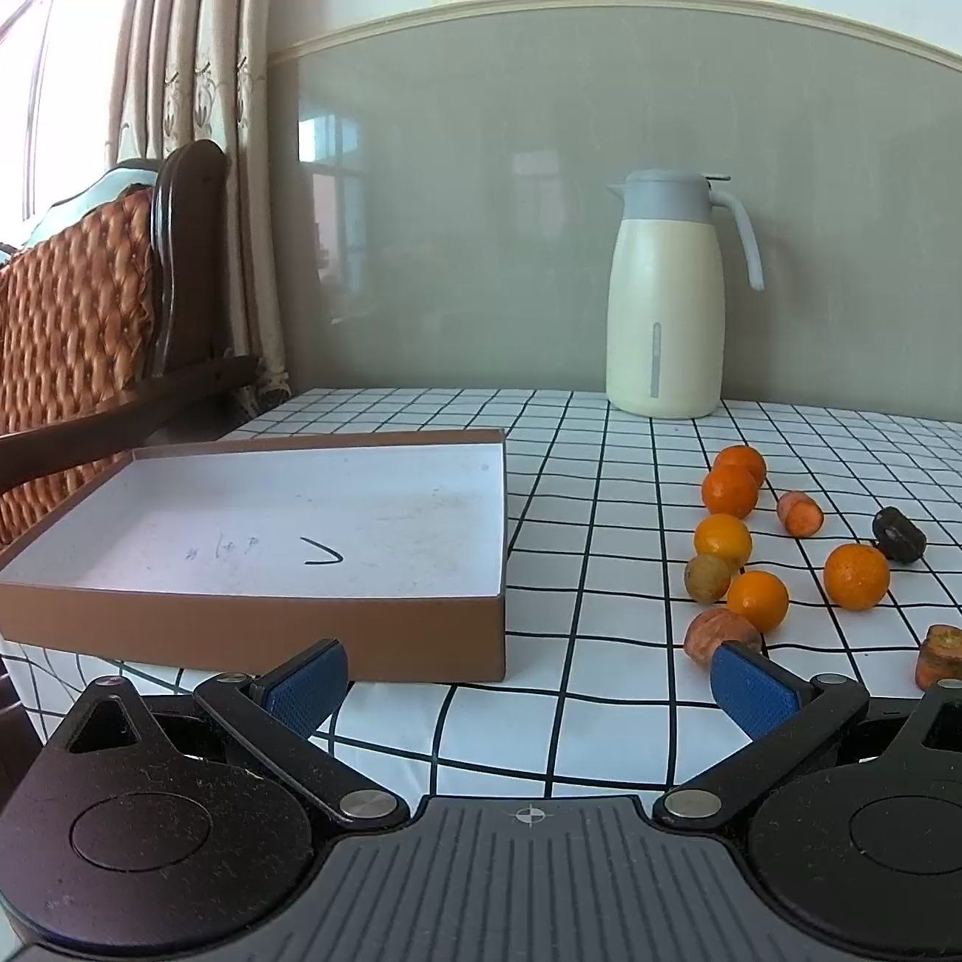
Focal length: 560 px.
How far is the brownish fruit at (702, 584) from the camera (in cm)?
29.7
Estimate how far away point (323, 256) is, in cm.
70.5
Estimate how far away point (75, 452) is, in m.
0.408
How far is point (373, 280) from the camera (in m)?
0.710
